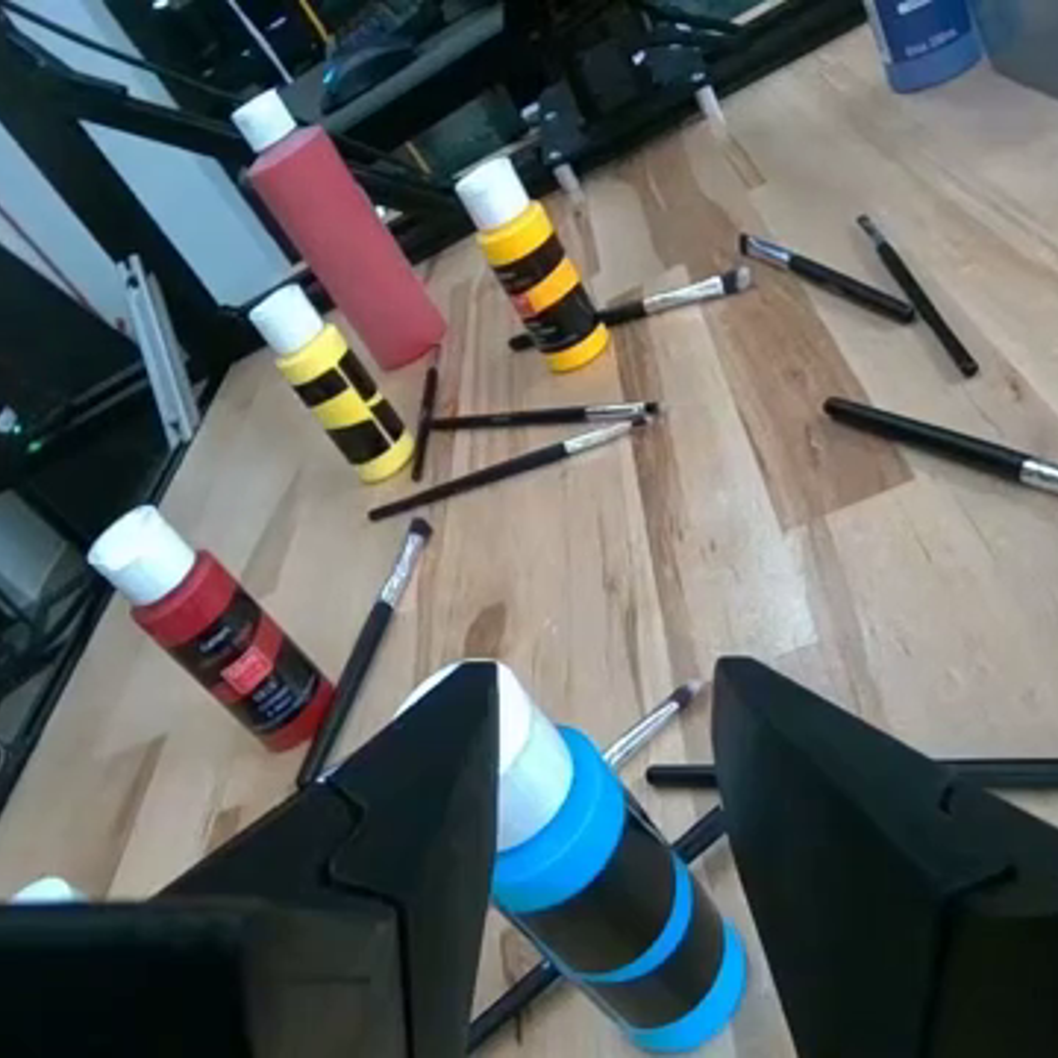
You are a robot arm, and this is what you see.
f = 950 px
Of the red bottle seen at <307, 186> and the yellow bottle seen at <527, 260>, nearest the camera position is the yellow bottle.
The straight-line distance between the red bottle seen at <307, 186> and the yellow bottle seen at <527, 260> is 6 inches.
The distance between the camera and the blue bottle seen at <944, 54> comes out to 20 inches.
